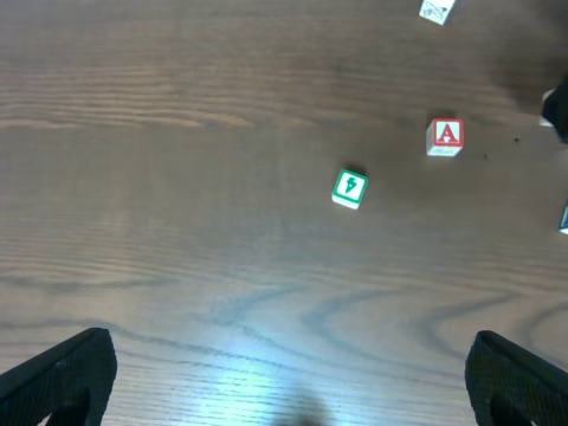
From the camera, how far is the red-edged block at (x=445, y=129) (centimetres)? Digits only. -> 39
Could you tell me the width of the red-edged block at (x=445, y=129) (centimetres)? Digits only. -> 3
